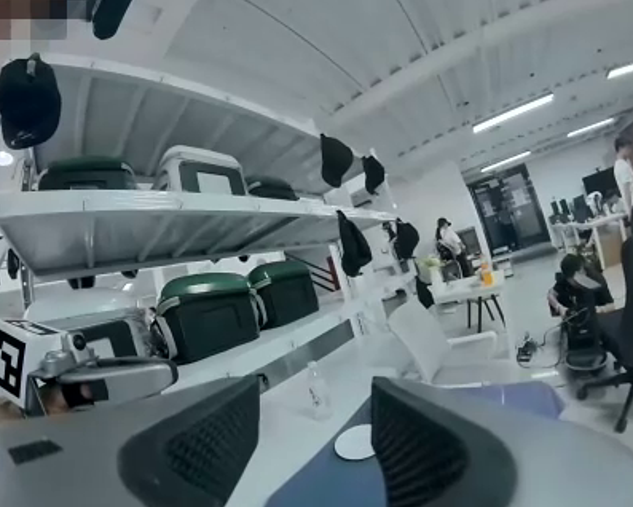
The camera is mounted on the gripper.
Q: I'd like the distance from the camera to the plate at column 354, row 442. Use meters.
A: 0.596 m
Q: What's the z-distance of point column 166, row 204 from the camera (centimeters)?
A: 49.8 cm
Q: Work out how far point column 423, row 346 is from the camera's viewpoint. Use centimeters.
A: 109.9 cm
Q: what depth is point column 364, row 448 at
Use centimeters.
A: 55.6 cm
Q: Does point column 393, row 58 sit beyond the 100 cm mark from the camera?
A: yes
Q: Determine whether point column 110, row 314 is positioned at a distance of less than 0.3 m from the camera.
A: no
